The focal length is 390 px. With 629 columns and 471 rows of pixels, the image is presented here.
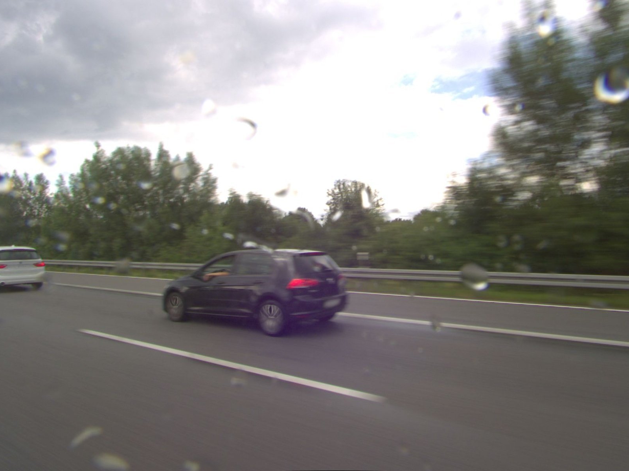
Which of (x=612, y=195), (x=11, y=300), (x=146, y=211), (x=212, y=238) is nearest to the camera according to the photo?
(x=612, y=195)

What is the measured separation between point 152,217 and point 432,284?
23397 millimetres

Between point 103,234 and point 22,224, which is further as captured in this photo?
point 22,224

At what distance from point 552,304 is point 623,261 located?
98.9 inches

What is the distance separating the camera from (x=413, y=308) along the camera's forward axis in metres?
9.20

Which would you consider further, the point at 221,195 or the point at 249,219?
the point at 221,195

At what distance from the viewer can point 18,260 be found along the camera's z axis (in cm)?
1373

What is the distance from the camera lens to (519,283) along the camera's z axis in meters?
10.5

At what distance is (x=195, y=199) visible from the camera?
95.5 feet

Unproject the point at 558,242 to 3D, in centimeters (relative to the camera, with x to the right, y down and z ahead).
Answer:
(824, 23, 1270)

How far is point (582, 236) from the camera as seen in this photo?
10.6 m

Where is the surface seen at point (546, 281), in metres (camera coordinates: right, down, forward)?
(6.27, 1.20, 10.13)

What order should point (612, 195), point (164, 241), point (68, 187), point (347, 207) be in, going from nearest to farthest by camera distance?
point (612, 195), point (347, 207), point (164, 241), point (68, 187)

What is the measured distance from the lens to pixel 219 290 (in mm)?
7175

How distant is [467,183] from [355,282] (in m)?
11.7

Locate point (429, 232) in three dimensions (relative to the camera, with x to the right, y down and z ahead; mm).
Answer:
(4899, -104, 16241)

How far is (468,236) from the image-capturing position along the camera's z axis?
1524cm

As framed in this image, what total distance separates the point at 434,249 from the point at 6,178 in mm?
49320

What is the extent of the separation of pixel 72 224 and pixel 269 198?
68.3 feet

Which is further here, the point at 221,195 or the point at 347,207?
the point at 221,195

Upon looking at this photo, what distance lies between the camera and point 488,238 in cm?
1367

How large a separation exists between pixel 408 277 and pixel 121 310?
325 inches

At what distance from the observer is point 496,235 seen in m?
13.8
